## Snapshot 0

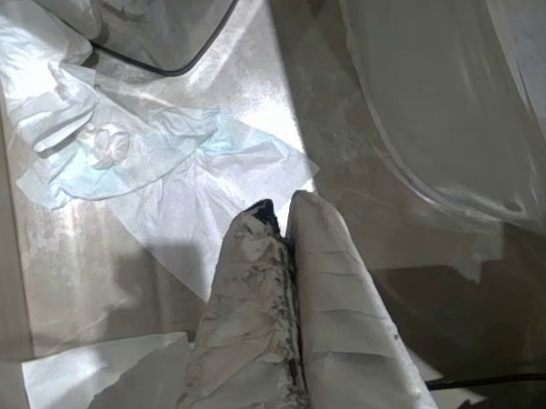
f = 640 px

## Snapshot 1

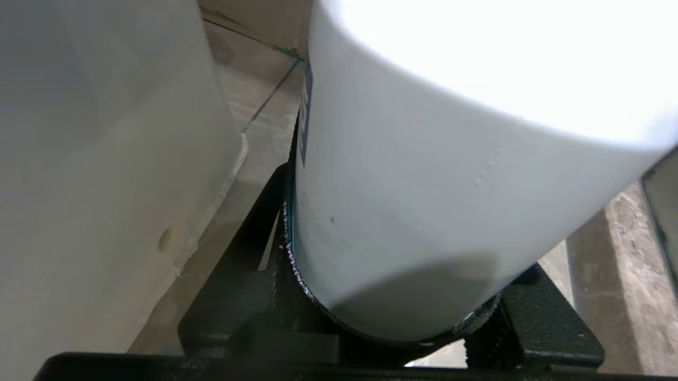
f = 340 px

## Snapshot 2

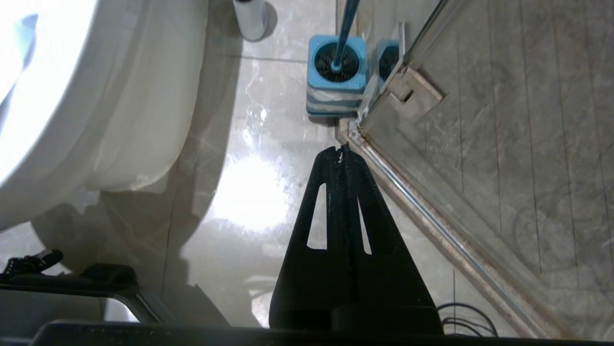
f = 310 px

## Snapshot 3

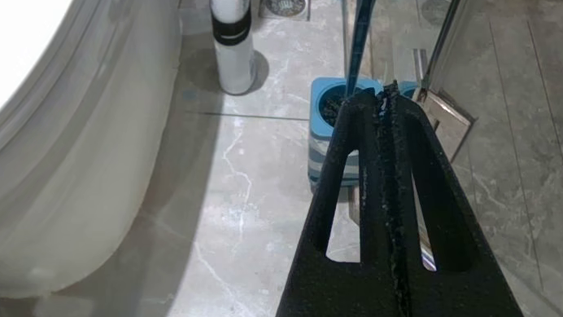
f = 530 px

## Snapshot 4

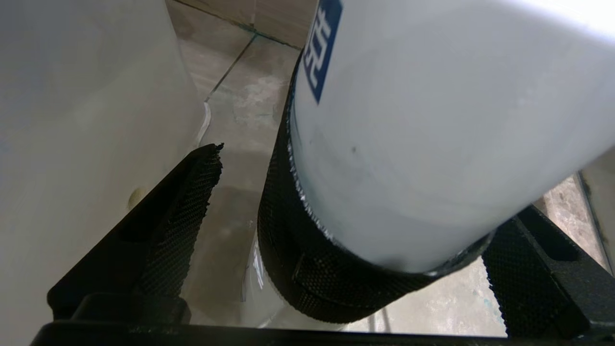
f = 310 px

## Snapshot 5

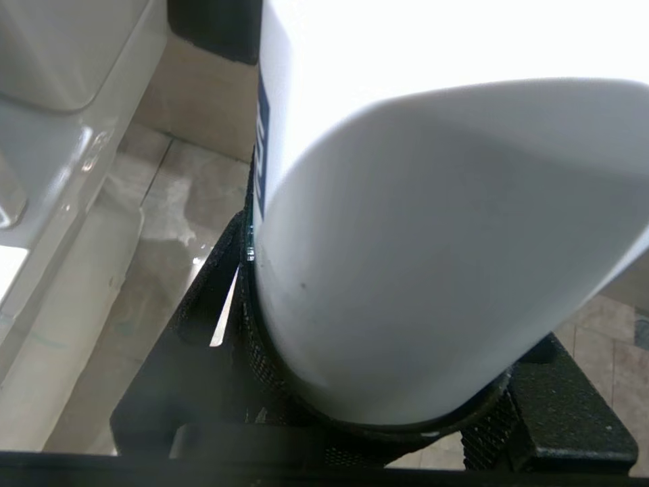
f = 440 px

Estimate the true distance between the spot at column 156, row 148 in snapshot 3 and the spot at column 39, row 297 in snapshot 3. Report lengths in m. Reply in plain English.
The vector from the spot at column 156, row 148 in snapshot 3 to the spot at column 39, row 297 in snapshot 3 has a length of 0.269 meters.

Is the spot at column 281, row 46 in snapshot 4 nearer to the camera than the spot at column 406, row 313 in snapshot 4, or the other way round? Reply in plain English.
Looking at the spot at column 406, row 313 in snapshot 4 and the spot at column 281, row 46 in snapshot 4, what sits nearer the lens is the spot at column 406, row 313 in snapshot 4.

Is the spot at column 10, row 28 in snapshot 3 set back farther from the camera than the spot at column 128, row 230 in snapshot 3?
no

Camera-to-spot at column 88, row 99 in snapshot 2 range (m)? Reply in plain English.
From where the picture was taken, the spot at column 88, row 99 in snapshot 2 is about 0.296 meters away.

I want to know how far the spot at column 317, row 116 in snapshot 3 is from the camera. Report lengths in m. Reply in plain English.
The depth of the spot at column 317, row 116 in snapshot 3 is 0.695 meters.

